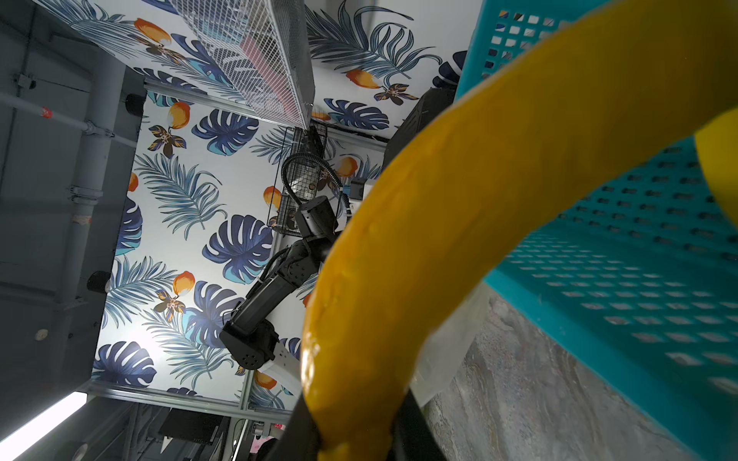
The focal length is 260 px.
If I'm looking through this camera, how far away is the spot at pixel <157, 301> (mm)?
936 millimeters
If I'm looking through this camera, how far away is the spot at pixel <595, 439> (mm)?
179 millimeters
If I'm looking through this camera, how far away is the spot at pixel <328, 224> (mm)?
498 millimeters
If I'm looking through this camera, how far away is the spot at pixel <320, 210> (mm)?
485 millimeters
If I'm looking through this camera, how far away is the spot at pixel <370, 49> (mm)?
499 millimeters
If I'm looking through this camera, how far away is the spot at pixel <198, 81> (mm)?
807 millimeters
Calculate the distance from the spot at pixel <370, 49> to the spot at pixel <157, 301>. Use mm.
1043 millimeters
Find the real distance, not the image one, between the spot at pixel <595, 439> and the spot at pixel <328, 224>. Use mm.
414 millimeters
